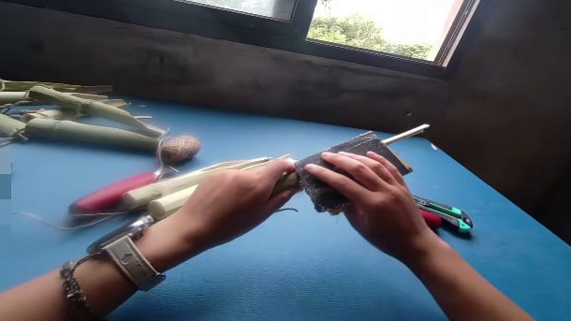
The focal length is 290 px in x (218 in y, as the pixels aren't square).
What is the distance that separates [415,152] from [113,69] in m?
0.772

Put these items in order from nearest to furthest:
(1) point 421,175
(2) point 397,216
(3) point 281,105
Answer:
(2) point 397,216 < (1) point 421,175 < (3) point 281,105

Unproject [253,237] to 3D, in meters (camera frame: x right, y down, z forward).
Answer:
(-0.032, 0.104, 0.355)

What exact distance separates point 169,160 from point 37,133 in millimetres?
199

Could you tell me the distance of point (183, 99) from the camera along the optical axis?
75.7cm

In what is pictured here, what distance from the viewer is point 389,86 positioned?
2.417 feet

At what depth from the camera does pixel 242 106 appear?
780mm

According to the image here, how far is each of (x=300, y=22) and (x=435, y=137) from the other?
571 mm

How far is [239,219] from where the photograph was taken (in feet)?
0.884

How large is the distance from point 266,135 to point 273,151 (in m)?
0.068

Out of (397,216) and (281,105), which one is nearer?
(397,216)

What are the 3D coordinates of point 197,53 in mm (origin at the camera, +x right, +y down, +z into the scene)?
(-215, -339, 670)

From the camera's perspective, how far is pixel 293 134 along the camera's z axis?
33.34 inches

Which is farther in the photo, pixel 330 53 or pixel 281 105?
pixel 281 105

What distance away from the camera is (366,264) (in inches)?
13.34

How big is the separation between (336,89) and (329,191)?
0.551 m

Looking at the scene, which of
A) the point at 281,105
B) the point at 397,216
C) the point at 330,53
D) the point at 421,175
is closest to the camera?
the point at 397,216

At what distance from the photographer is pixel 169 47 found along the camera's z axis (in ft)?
2.160

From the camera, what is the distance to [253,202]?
0.266 metres

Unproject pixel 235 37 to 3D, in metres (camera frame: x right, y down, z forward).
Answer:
(-0.124, -0.389, 0.650)

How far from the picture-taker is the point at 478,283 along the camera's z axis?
0.260m

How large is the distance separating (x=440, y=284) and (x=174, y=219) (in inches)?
8.81
